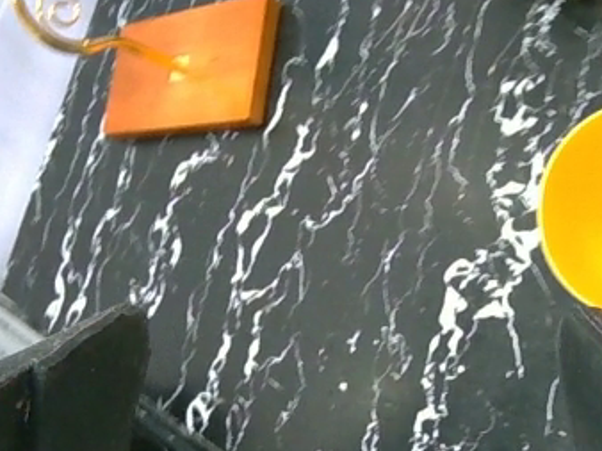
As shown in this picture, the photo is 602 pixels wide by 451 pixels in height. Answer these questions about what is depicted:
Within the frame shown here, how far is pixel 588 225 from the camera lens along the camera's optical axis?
301mm

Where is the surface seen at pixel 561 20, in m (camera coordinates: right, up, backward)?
(0.178, 0.140, -0.462)

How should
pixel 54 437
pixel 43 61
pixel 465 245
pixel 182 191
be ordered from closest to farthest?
pixel 54 437 → pixel 465 245 → pixel 182 191 → pixel 43 61

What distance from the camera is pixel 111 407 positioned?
0.13 meters

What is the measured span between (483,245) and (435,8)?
0.19 m

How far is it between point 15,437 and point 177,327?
0.56 metres

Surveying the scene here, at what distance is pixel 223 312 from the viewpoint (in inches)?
24.21

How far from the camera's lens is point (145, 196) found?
71.8 centimetres

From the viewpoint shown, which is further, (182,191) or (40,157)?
(40,157)

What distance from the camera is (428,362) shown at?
18.76 inches

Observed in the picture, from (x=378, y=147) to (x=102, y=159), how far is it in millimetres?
359

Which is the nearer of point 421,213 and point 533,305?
point 533,305

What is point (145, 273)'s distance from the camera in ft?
2.28

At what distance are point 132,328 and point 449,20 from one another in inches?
17.39

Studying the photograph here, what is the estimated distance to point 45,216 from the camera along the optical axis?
82.8 cm

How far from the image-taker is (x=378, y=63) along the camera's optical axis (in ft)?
1.83

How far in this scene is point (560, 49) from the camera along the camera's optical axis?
459mm

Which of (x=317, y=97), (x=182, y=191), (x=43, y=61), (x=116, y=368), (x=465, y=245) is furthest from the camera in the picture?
(x=43, y=61)

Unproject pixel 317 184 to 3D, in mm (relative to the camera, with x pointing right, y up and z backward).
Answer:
(15, 33, -575)

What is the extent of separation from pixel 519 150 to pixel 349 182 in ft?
0.47

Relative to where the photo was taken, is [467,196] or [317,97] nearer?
[467,196]

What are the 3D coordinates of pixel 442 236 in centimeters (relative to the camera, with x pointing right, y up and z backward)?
(10.1, -0.8, -48.9)

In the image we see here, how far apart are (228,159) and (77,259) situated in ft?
0.76
